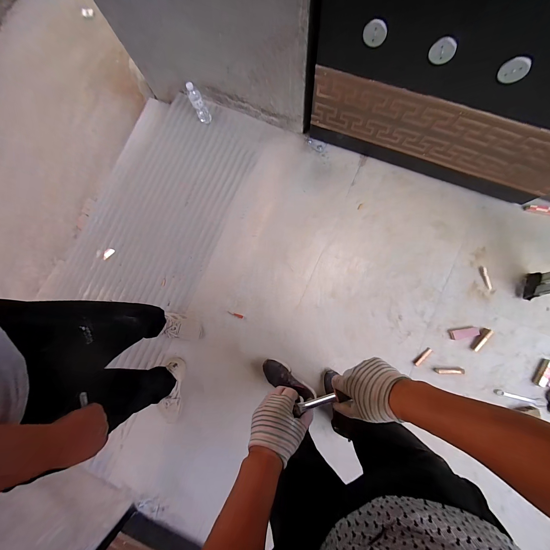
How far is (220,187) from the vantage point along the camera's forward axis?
4.250 feet

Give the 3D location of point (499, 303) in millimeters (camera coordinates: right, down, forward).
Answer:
(1017, 129, 1132)

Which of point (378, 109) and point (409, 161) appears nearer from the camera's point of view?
point (378, 109)

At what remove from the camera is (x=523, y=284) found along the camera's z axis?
1125mm

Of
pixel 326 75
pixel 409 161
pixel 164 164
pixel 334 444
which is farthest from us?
pixel 164 164

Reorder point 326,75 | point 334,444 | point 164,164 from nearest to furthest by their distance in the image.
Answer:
1. point 326,75
2. point 334,444
3. point 164,164

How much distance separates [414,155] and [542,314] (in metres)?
0.91

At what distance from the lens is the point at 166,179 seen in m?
1.32

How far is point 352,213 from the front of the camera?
1.23 m

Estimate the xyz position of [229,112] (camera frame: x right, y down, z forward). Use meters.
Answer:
(-0.246, -0.872, 1.338)

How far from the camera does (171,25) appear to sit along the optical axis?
1.07 meters

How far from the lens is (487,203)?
1113 mm

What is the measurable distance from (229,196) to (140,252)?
538mm

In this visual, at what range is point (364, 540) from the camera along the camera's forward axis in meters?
0.35

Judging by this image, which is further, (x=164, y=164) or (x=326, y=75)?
(x=164, y=164)

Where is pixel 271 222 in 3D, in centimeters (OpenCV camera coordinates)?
(-1.7, -26.7, 125.6)

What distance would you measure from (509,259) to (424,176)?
0.55 metres

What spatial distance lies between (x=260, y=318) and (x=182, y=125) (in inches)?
44.31

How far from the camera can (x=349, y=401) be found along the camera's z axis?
0.45 m

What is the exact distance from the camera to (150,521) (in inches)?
42.56

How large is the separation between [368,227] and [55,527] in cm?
171.5

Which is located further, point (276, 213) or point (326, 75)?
point (276, 213)

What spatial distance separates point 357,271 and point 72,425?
1.12m
